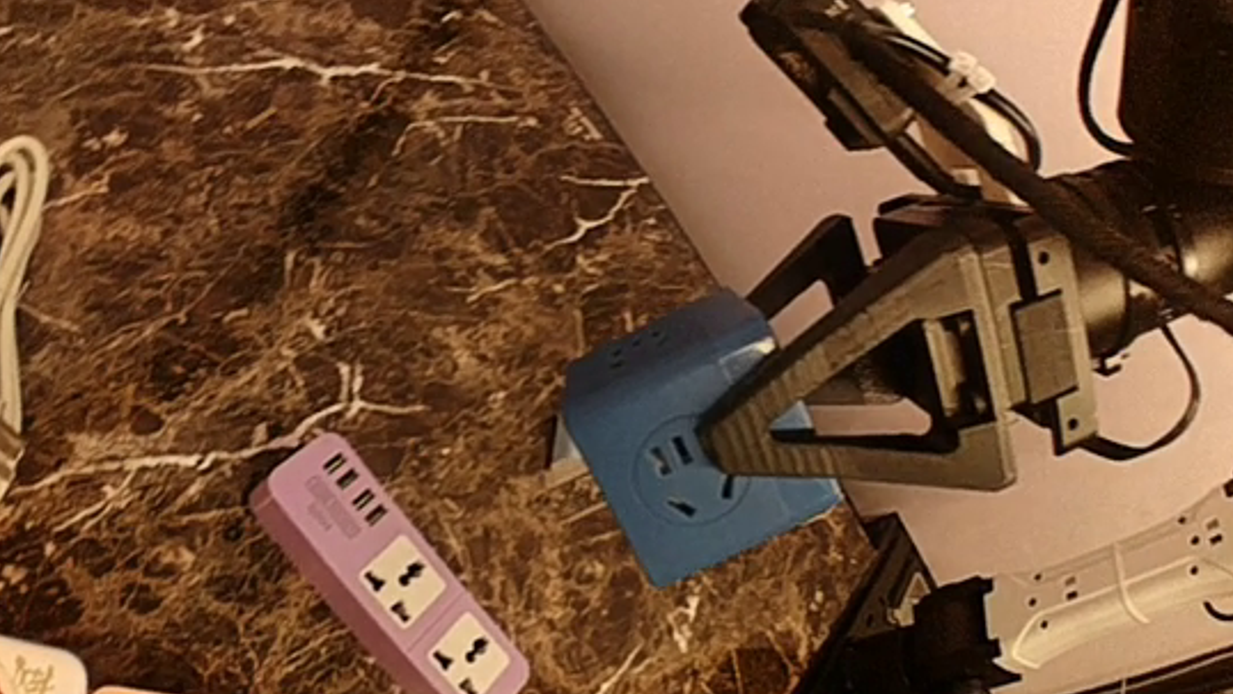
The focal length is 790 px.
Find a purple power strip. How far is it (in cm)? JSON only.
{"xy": [324, 505], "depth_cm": 34.9}
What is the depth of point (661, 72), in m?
0.723
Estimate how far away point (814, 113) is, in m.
0.649
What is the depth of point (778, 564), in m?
0.589
